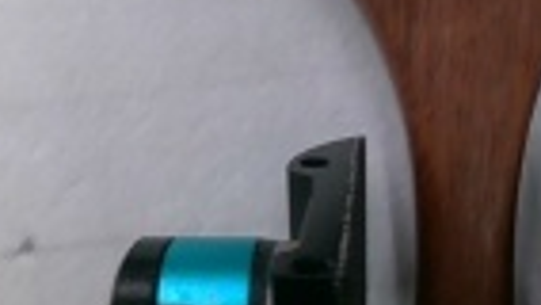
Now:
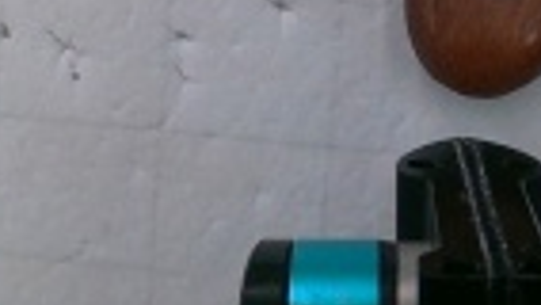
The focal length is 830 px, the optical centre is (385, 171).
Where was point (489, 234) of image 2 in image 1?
on the gripper
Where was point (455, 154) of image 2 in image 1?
on the gripper
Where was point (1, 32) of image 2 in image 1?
out of view
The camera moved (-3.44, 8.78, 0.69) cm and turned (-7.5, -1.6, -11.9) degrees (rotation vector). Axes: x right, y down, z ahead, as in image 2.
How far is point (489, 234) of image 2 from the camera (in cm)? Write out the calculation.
Match in image 1: it moves with the camera, so can't triangulate
Estimated depth ≈ 7.9 cm
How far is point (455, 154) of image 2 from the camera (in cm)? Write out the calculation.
Match in image 1: it moves with the camera, so can't triangulate
Estimated depth ≈ 9.2 cm
